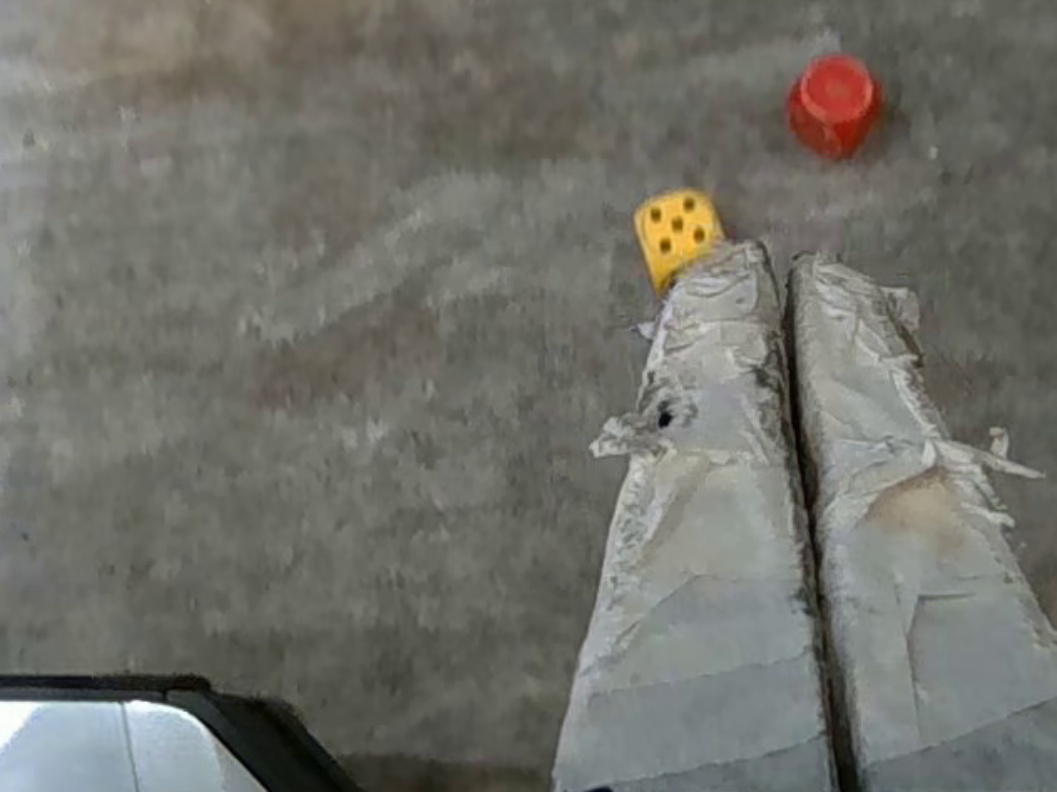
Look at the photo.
Measure the width of the red die at (833, 104) from the image. Give it in mm. approx. 58 millimetres
Taking depth into account, what's the distance between the yellow die at (676, 231) and the red die at (833, 104), in mm? approx. 133 millimetres
